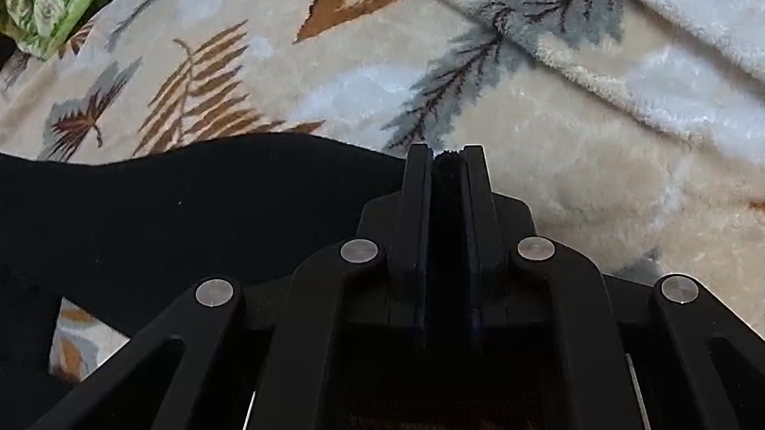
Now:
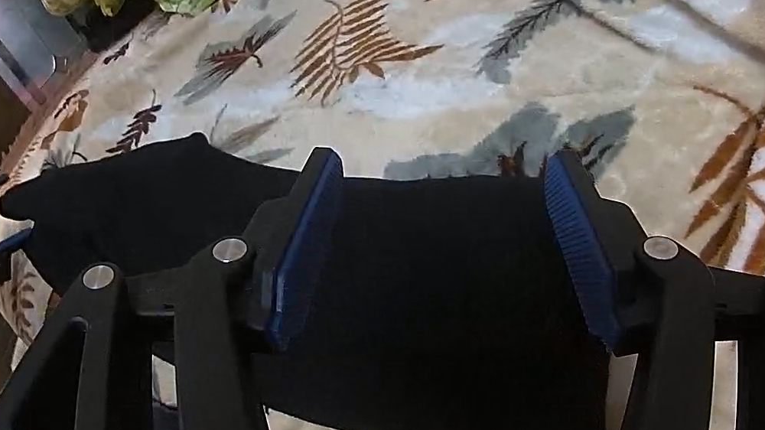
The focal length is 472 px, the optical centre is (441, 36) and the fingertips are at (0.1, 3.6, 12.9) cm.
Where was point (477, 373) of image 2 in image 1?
out of view
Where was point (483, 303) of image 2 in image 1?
out of view
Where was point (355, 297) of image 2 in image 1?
out of view
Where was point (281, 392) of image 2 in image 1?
out of view
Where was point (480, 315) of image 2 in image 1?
out of view
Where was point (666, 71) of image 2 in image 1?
[703, 179]
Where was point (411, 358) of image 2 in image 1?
out of view
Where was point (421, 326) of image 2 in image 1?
out of view
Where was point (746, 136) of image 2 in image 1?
out of view
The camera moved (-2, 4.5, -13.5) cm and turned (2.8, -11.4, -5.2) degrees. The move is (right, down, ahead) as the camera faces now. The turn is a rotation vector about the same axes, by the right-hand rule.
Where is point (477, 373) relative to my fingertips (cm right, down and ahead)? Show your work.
Same point in image 1: out of view, so can't triangulate
Estimated depth ≈ 15.7 cm
Right of the camera ≈ 1.5 cm
Down from the camera ≈ 13.9 cm
Offset = (right, down, depth) − fingertips = (1.5, 13.9, 15.7) − (0.1, 3.6, 12.9) = (1.4, 10.3, 2.8) cm
If I closed now, would that point be between the fingertips? no
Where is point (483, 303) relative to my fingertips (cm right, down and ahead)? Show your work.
Same point in image 1: out of view, so can't triangulate
Estimated depth ≈ 18.1 cm
Right of the camera ≈ 1.9 cm
Down from the camera ≈ 11.6 cm
Offset = (right, down, depth) − fingertips = (1.9, 11.6, 18.1) − (0.1, 3.6, 12.9) = (1.8, 8.0, 5.2) cm
If I closed now, would that point be between the fingertips? no
